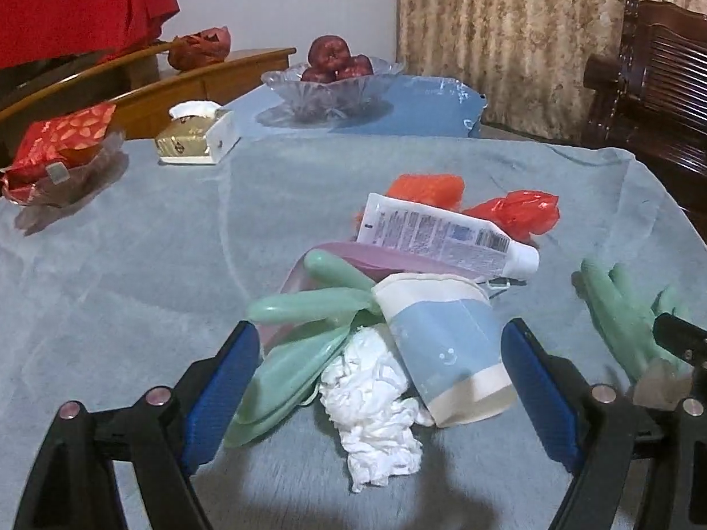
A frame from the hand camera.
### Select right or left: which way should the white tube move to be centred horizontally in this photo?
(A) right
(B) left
B

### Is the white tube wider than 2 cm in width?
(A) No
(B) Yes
B

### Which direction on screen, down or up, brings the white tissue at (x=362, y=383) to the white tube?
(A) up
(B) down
A

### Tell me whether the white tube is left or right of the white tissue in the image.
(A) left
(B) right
B

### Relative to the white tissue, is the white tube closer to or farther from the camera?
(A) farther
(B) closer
A

